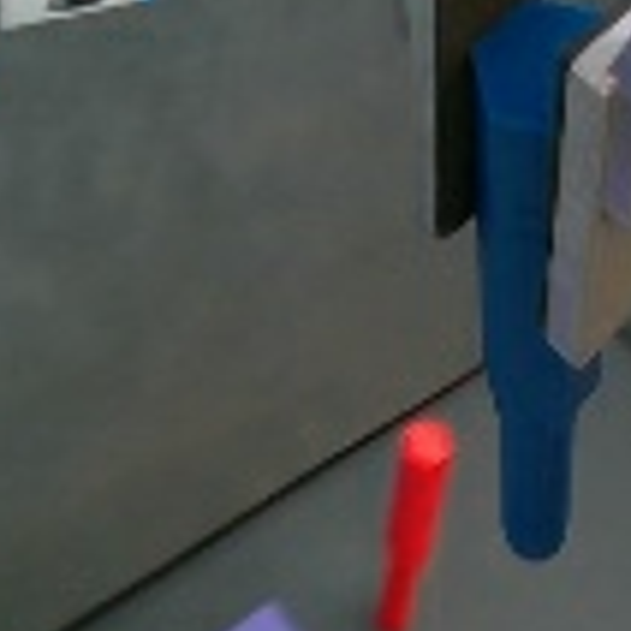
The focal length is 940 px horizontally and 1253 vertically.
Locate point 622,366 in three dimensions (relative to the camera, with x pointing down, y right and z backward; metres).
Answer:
(0.026, 0.217, -0.640)

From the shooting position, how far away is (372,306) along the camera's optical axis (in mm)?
566

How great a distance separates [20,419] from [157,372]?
6.9cm

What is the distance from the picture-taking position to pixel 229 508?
1.662ft

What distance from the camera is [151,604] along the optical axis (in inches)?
18.81

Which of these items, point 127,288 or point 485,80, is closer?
point 485,80

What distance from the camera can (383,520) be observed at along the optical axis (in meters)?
0.527

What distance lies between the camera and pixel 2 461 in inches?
17.65

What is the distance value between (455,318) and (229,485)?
177 mm

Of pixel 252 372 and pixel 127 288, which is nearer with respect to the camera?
pixel 127 288

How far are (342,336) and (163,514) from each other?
0.432 feet

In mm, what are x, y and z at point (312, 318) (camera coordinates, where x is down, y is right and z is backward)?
(2, 0, -542)

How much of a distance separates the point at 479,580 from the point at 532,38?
0.407 m

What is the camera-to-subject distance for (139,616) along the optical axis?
1.547 feet

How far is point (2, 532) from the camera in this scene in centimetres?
44.5

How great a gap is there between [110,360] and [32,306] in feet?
0.132

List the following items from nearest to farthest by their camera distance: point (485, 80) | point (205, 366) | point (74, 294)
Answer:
point (485, 80)
point (74, 294)
point (205, 366)

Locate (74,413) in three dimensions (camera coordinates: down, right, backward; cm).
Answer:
(3.6, -11.3, -46.7)

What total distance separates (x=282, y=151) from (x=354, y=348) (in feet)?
0.306

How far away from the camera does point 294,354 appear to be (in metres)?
0.534

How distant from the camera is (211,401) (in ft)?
1.657

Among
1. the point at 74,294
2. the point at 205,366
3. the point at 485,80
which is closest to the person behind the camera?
the point at 485,80

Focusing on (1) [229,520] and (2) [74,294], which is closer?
(2) [74,294]
